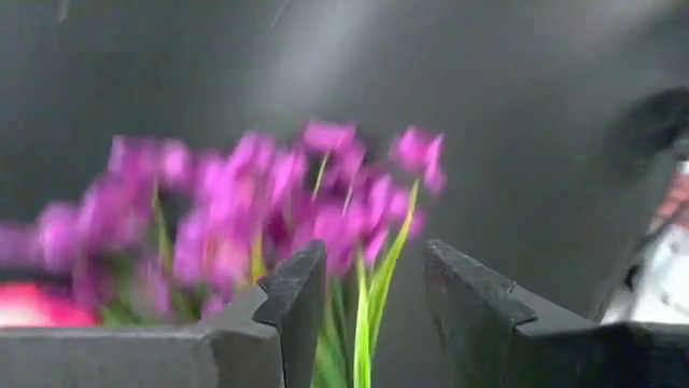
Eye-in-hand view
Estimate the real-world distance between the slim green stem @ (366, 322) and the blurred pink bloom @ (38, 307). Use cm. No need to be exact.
Around 17 cm.
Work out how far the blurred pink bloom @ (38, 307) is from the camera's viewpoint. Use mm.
About 168 mm from the camera.
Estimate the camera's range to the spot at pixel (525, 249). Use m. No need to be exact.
0.26 m, roughly.
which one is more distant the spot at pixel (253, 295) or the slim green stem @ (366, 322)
The slim green stem @ (366, 322) is further away.
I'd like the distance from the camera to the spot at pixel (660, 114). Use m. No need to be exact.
Roughly 0.27 m.
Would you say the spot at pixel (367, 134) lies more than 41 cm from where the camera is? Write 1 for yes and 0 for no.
0
